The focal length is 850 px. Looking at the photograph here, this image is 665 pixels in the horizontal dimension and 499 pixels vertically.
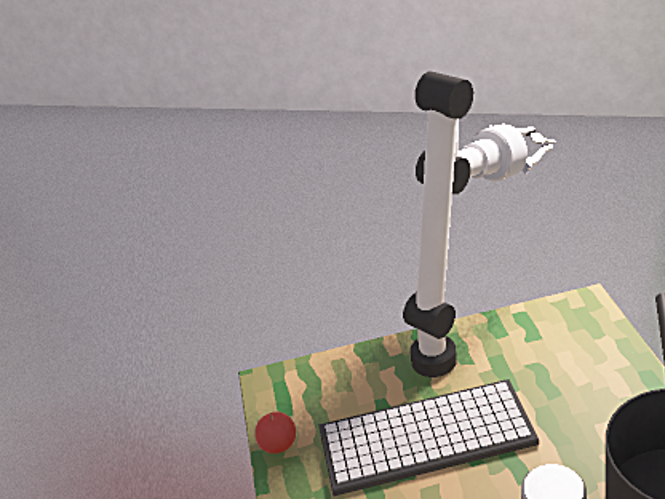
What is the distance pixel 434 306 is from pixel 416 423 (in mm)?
176

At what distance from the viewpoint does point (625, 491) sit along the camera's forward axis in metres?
1.014

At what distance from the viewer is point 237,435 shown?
2.376m

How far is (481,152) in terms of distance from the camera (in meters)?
1.278

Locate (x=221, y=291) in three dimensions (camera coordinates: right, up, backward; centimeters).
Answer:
(-37.6, -14.3, -293.5)

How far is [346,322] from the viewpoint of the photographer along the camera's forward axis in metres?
2.705

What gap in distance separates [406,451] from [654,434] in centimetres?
34.4

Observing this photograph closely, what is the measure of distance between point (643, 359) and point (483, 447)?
0.316m

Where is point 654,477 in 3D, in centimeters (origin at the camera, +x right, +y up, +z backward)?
(43.3, -30.7, -113.5)

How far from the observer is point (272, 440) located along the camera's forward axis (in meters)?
1.248

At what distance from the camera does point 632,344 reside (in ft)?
4.438

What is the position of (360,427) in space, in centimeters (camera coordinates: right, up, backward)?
(4.2, -26.4, -127.4)

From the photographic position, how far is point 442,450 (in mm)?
1215

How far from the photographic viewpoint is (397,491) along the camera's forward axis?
1189mm

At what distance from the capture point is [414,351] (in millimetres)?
1366
